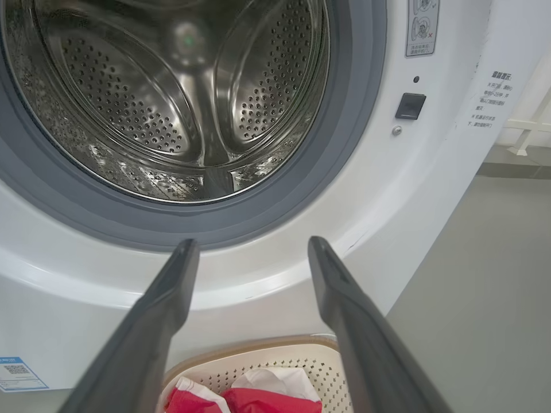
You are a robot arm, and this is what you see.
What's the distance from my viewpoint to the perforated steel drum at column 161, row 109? 56.7 cm.
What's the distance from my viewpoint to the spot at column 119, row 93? 53.6 cm.
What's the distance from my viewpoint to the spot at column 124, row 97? 54.2 cm.
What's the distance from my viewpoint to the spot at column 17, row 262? 26.3 cm.
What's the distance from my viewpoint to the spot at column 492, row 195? 129.6 cm.
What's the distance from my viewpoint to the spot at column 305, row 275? 35.1 cm.
